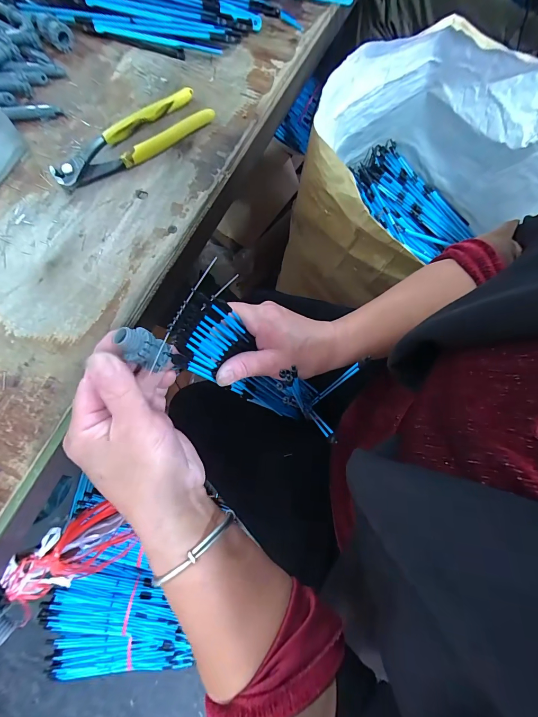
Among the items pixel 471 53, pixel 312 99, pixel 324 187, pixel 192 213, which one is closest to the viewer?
pixel 192 213

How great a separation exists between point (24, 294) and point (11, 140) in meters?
0.17

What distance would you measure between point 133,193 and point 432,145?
58.7cm

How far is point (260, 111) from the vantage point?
34.0 centimetres

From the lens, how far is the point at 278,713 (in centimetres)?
16.8

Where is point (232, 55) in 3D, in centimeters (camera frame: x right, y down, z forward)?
(-4.1, -34.0, 35.8)

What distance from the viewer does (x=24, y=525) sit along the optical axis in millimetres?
269

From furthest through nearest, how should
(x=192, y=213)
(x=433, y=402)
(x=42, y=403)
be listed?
(x=192, y=213), (x=42, y=403), (x=433, y=402)

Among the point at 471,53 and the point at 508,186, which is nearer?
the point at 471,53

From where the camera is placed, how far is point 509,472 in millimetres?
129

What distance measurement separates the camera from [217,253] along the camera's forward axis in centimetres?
90.0

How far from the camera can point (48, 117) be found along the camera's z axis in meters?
0.33

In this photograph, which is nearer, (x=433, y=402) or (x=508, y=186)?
(x=433, y=402)

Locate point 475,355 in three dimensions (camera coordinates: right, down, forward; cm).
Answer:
(12.0, -0.2, 18.4)

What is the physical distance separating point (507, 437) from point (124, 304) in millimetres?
282

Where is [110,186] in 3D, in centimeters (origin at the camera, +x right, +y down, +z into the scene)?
(-15.5, -16.8, 31.2)

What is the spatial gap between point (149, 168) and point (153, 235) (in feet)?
0.27

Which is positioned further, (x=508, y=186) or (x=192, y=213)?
(x=508, y=186)

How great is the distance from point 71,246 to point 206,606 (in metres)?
0.31

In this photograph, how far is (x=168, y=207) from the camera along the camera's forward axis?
0.30 m

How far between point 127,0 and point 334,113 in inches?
10.96

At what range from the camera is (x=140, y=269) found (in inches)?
11.31

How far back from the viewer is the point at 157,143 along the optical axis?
1.030 feet
